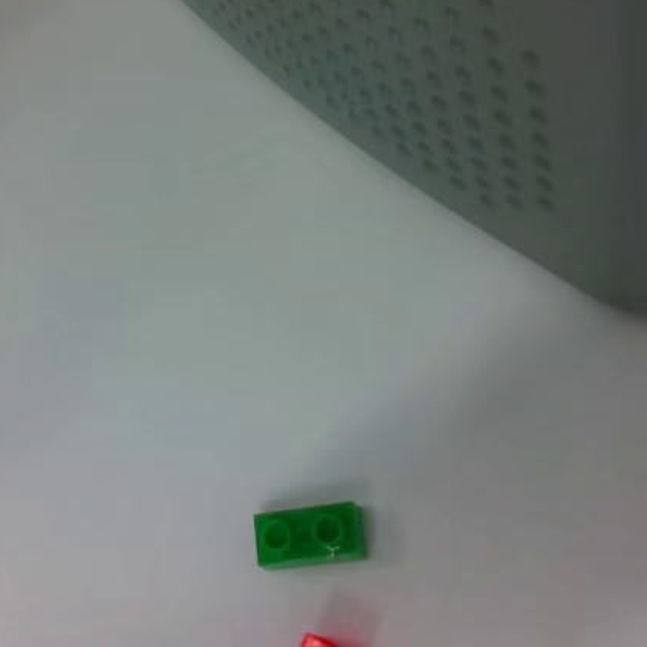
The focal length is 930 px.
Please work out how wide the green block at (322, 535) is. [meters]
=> Approx. 0.016 meters
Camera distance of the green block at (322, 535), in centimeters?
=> Approx. 27.5 centimeters
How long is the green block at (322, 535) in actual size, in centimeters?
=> Approx. 3.2 centimeters
